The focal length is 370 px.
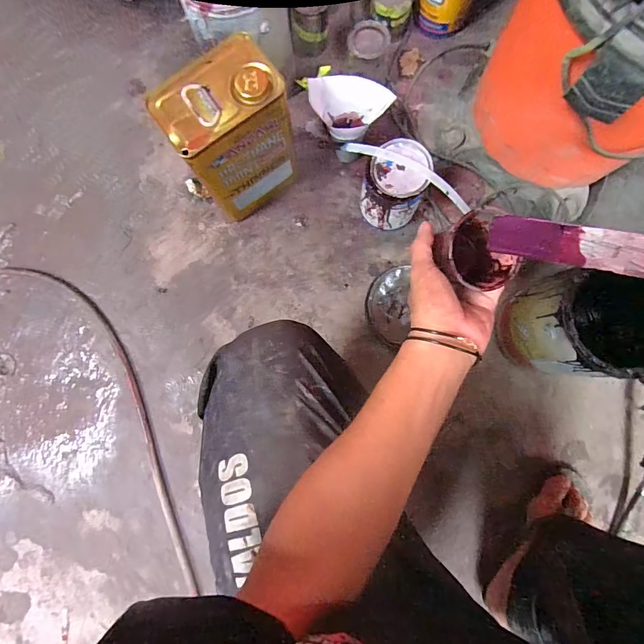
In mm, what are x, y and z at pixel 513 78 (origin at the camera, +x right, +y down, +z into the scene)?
(273, -348, 535)

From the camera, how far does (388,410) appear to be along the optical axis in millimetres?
318

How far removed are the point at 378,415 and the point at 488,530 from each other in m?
0.487

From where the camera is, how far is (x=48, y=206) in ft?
2.235

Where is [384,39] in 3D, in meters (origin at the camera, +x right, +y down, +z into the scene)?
(0.101, -0.462, 0.612)

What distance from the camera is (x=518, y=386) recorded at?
2.169 feet

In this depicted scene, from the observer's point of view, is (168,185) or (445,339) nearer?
(445,339)

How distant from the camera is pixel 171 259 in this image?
0.695 meters

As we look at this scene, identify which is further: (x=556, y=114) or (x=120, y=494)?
(x=120, y=494)

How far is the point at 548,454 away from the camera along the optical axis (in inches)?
25.72

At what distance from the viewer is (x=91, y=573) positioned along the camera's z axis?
631 millimetres

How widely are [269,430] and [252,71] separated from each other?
1.387 ft

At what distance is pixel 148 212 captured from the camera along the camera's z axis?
0.693 metres

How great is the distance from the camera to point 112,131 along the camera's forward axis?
691 mm

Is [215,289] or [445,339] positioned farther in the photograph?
[215,289]

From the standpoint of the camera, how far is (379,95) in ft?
1.932

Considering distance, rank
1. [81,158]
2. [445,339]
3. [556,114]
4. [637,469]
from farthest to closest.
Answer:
1. [81,158]
2. [637,469]
3. [556,114]
4. [445,339]

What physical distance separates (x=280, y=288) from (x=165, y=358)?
24.3cm

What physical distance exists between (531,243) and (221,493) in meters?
0.345

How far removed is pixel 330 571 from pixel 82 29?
3.093 ft

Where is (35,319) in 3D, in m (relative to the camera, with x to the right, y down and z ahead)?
(-0.516, -0.004, 0.675)

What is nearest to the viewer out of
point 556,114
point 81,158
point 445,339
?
point 445,339

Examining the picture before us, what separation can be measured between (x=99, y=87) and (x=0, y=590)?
888mm
